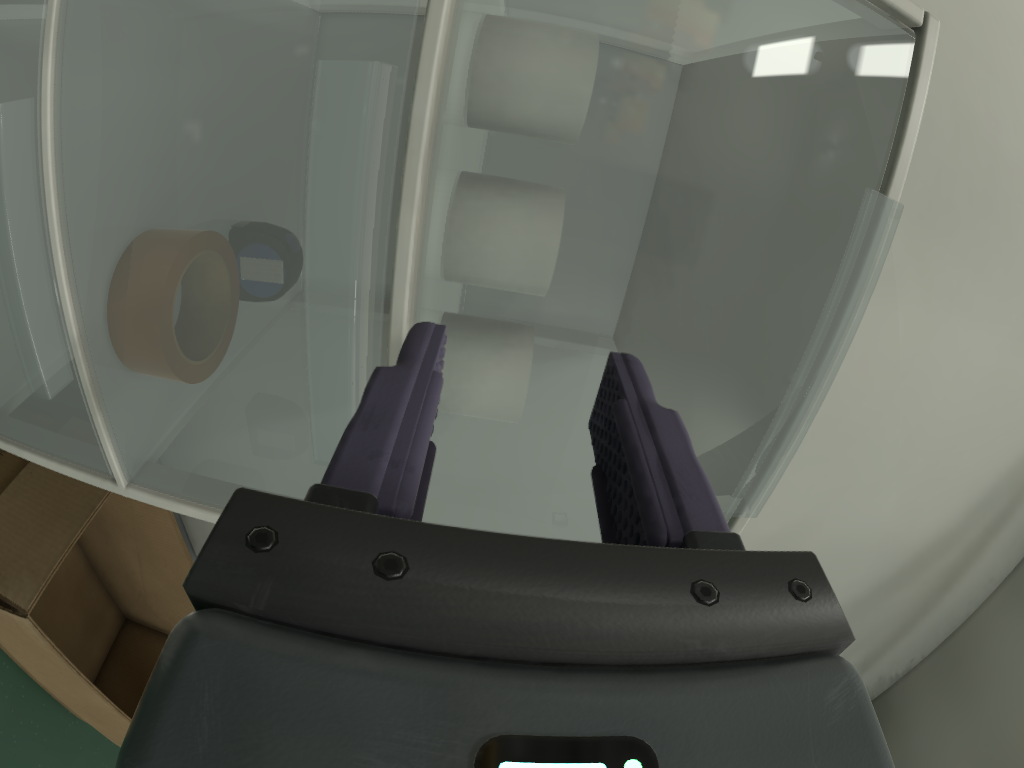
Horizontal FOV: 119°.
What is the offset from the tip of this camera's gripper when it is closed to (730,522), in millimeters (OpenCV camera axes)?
(138, 91, 136)

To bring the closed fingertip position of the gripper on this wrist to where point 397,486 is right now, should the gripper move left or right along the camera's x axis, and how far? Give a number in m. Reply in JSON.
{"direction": "left", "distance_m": 0.023}

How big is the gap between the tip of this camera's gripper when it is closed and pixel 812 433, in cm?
78.2

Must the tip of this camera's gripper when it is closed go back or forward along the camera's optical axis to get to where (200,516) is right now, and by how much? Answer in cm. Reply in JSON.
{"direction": "forward", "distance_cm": 13.9}

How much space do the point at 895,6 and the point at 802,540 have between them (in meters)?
1.012

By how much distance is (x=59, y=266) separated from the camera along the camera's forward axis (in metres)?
0.195

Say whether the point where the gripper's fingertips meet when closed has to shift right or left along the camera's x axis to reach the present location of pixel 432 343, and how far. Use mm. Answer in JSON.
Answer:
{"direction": "left", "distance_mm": 25}

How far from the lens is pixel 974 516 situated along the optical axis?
2.947 feet

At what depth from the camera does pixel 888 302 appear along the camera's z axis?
0.608 meters

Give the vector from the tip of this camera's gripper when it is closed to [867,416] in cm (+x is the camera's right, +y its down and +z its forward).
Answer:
(62.8, 6.0, 56.7)

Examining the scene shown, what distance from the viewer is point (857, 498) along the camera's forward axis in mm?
828

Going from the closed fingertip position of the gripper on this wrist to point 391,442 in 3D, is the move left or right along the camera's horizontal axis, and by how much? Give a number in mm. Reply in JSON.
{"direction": "left", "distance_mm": 26}

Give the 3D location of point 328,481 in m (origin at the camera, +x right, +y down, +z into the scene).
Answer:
(-0.032, 0.017, 0.082)

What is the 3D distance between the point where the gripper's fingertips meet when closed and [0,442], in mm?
481

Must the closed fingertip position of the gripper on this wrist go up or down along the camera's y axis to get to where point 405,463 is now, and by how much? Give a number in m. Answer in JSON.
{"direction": "down", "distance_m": 0.017}

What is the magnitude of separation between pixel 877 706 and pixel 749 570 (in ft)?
9.064

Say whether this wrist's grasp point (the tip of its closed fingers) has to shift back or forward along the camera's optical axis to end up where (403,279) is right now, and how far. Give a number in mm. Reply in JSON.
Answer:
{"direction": "forward", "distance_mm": 53}

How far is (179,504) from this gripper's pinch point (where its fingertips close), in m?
0.289

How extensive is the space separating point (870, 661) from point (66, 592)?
238.0 centimetres

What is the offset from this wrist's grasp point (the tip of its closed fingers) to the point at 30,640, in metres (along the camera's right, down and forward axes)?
(-0.497, 0.266, 0.130)
